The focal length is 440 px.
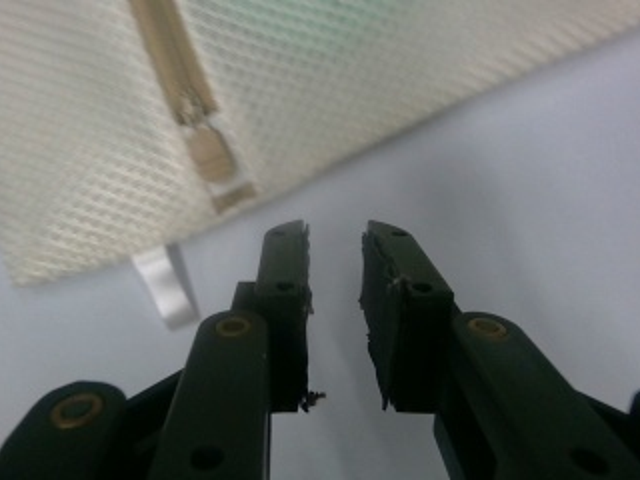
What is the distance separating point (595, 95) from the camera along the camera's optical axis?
0.556 feet

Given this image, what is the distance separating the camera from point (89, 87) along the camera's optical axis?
144 mm

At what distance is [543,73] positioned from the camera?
0.549 ft

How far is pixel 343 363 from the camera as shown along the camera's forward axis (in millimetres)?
155

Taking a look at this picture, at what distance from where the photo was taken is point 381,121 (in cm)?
15.5

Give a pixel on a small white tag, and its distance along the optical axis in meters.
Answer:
(165, 287), 0.148 meters

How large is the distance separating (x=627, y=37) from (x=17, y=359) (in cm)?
25.1

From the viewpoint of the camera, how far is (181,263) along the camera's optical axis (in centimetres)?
14.9

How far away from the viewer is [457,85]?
157 millimetres

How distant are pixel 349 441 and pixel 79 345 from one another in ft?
0.328

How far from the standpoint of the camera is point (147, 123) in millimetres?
144

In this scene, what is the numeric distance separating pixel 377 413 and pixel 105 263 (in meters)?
0.109

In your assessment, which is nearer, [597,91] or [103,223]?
[103,223]

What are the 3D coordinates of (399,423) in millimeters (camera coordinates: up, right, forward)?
(-65, 28, 156)

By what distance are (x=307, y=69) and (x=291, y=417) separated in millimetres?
121

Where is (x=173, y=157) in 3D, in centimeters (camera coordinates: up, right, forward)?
(2.8, -5.0, 14.5)
